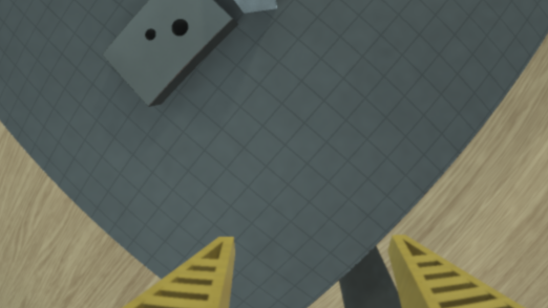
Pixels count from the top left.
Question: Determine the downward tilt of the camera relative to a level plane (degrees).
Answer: approximately 77°

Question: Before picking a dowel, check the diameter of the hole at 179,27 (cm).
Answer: approximately 1.1 cm

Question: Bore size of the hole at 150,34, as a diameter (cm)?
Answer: approximately 0.7 cm

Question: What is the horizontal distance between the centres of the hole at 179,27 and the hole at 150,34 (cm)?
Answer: approximately 1.9 cm

